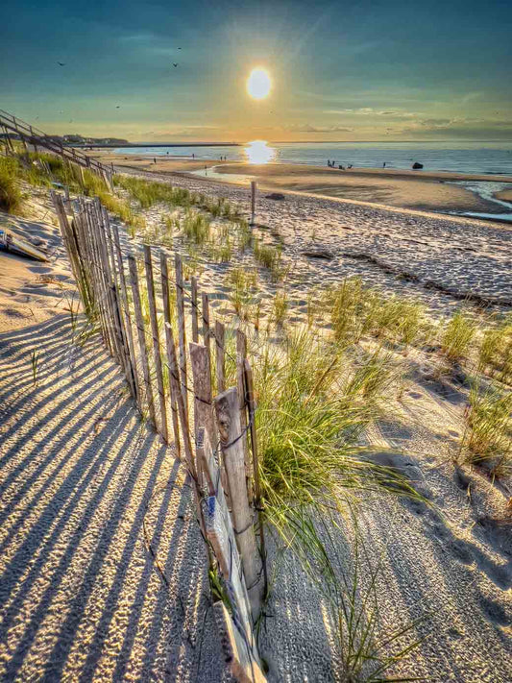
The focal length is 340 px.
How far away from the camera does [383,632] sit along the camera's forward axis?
56.6 inches

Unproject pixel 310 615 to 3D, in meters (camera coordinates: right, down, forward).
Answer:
(0.23, 1.14, 1.43)

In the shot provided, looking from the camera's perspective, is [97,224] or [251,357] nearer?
[97,224]

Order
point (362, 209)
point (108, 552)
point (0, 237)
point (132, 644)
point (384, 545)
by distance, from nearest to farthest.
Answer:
1. point (132, 644)
2. point (108, 552)
3. point (384, 545)
4. point (0, 237)
5. point (362, 209)

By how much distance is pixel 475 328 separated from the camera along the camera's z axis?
12.2ft

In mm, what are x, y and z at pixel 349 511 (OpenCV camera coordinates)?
(515, 940, 1903)

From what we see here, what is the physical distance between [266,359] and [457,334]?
246cm

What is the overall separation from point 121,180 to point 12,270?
50.8 ft

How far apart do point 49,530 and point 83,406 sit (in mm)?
892

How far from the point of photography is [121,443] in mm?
2008

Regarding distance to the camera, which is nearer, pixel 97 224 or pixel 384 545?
pixel 384 545

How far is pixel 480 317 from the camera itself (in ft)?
15.7

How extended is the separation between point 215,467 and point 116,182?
740 inches

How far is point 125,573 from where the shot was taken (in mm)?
1352

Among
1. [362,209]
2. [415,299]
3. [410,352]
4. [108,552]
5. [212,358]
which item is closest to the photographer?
[108,552]

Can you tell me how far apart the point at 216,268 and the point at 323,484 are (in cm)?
512

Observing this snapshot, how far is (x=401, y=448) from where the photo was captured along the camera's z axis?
7.88 ft

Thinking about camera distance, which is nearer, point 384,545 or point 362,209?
point 384,545

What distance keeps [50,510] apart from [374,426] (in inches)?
82.1

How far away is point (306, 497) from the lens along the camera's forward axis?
173cm

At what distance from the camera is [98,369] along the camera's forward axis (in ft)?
8.81

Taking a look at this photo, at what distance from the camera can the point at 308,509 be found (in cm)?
181

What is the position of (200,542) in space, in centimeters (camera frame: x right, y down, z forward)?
(-25, 90, 155)
